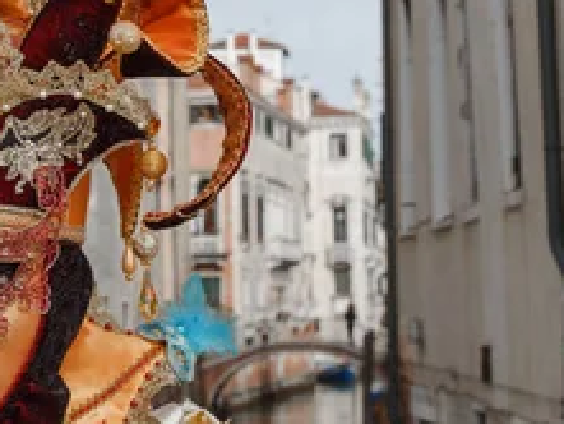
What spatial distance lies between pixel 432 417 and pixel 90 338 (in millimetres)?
11793

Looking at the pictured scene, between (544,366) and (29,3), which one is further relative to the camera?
(544,366)

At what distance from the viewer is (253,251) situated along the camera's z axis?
62033 millimetres

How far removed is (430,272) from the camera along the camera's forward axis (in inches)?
596

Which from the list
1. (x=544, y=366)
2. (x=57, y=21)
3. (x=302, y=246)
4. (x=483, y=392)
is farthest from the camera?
(x=302, y=246)

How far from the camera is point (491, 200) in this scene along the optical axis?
11881 millimetres

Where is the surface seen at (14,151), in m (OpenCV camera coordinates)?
(-0.43, -0.10, 3.07)

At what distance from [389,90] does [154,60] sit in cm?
1433

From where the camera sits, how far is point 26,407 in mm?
3175

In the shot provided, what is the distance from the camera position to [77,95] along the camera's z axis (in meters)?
3.11

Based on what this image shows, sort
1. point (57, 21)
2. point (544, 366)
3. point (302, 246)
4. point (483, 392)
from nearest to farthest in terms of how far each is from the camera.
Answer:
point (57, 21) → point (544, 366) → point (483, 392) → point (302, 246)

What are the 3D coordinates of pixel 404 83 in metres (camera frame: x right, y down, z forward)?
(1.06, -1.12, 16.95)

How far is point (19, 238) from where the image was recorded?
3.08 m

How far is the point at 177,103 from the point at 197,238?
14.9 metres

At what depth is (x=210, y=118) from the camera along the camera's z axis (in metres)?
47.1

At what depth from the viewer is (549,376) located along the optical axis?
10038 millimetres

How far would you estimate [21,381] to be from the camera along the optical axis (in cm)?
317

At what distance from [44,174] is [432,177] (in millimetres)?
11947

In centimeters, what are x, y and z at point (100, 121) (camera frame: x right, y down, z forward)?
(-30, -15, 317)

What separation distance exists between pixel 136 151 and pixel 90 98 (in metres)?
0.34

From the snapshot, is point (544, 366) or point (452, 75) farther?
point (452, 75)

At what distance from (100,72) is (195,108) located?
164 feet
